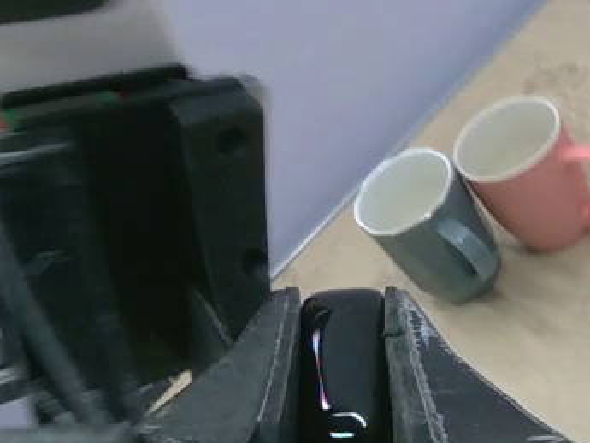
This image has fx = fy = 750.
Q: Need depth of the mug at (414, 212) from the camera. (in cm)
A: 55.1
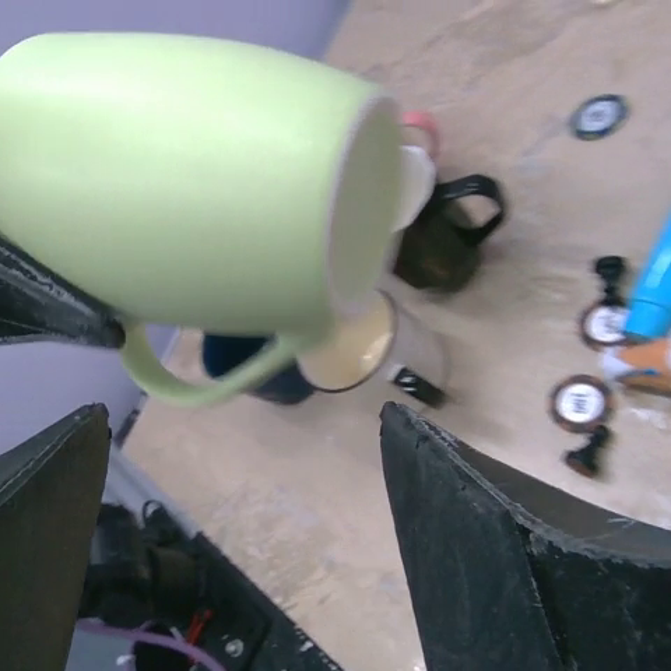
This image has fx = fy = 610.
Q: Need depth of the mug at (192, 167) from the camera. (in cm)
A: 13.5
